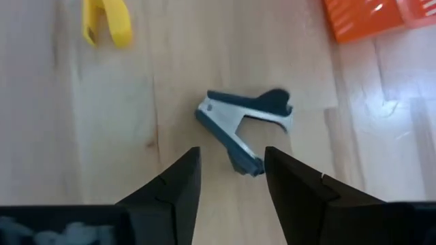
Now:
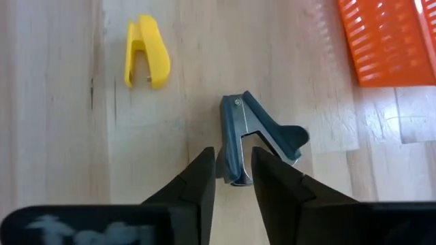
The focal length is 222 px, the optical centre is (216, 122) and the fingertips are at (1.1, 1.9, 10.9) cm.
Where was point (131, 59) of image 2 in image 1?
[90, 14]
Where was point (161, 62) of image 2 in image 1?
[119, 14]
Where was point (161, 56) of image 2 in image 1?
[119, 8]
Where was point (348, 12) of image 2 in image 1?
out of view
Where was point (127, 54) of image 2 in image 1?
[83, 7]
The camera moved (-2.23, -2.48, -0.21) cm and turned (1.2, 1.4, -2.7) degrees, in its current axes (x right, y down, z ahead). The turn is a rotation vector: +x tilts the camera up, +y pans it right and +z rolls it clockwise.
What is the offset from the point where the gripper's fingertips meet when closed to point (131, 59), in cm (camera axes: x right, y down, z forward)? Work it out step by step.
Same point in image 1: (90, 14)
Lens distortion: small
Corrected for the turn = (90, 14) rotated by (-1.2, -1.4, 2.7) degrees = (89, 12)
Shift in y = 12 − 59 = -47 px
Pixels from centre = 12 − 122 = -110 px
Depth = (focal length × move down − pixels from centre × move ahead) / shift = (222 × (-2.48) − (-110) × (-0.21)) / (-47) = (-550.56 − 23.1) / (-47) = -573.66 / (-47) = 12.2 cm
Right of the camera = (x − centre x) × depth / focal length = (131 − 216) × 12.2 / 222 = -4.7 cm
Down from the camera = (y − centre y) × depth / focal length = (59 − 122) × 12.2 / 222 = -3.5 cm
Offset = (right, down, depth) − fingertips = (-4.7, -3.5, 12.2) − (1.1, 1.9, 10.9) = (-5.8, -5.4, 1.3) cm
Between the fingers? no
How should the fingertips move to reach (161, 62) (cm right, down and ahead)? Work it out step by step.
Same point in image 1: (119, 14)
Lens distortion: small
Corrected for the turn = (119, 14) rotated by (-1.2, -1.4, 2.7) degrees = (119, 14)
Shift in y = 14 − 62 = -48 px
Pixels from centre = 14 − 122 = -108 px
Depth = (focal length × move down − pixels from centre × move ahead) / shift = (222 × (-2.48) − (-108) × (-0.21)) / (-48) = (-550.56 − 22.68) / (-48) = -573.24 / (-48) = 11.9 cm
Right of the camera = (x − centre x) × depth / focal length = (161 − 216) × 11.9 / 222 = -2.9 cm
Down from the camera = (y − centre y) × depth / focal length = (62 − 122) × 11.9 / 222 = -3.2 cm
Offset = (right, down, depth) − fingertips = (-2.9, -3.2, 11.9) − (1.1, 1.9, 10.9) = (-4.0, -5.1, 1.0) cm
Between the fingers? no
